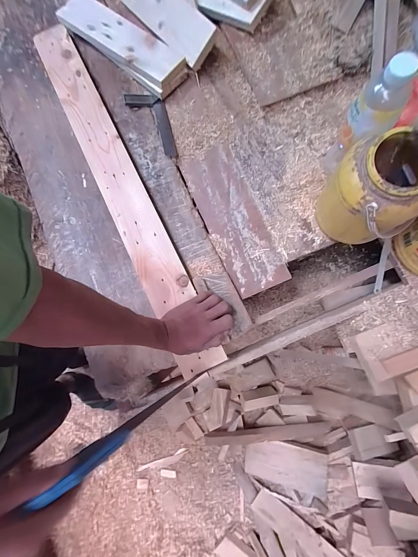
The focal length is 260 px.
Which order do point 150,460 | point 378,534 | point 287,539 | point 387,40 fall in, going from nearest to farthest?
point 387,40
point 378,534
point 287,539
point 150,460

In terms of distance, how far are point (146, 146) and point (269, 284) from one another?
449 millimetres

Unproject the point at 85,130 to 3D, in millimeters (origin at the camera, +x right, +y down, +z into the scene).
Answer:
(-292, -351, 621)

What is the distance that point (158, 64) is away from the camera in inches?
24.69

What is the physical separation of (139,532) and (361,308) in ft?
4.19

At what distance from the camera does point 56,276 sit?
12.39 inches

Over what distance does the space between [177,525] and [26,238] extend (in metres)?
1.27

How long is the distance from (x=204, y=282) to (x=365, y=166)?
35.9 centimetres

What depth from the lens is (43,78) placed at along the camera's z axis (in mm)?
635

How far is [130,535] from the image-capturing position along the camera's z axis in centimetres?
106.8

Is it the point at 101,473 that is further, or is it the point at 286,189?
the point at 101,473

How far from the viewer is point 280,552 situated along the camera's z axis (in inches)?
32.57

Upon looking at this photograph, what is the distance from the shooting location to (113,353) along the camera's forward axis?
1.824ft

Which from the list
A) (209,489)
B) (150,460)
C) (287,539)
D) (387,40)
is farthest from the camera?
(150,460)

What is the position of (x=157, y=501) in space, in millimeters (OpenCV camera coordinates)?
(-212, 932, 1057)

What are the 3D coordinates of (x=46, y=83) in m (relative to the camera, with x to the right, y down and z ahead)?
(-0.393, -0.473, 0.635)

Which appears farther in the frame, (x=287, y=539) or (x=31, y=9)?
(x=287, y=539)

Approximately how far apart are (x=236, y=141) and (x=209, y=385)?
830 millimetres

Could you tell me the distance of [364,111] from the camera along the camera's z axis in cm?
41.9

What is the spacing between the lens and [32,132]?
65.2cm

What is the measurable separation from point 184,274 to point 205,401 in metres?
0.63

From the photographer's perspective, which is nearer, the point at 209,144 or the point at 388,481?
the point at 209,144

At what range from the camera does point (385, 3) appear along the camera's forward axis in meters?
0.58
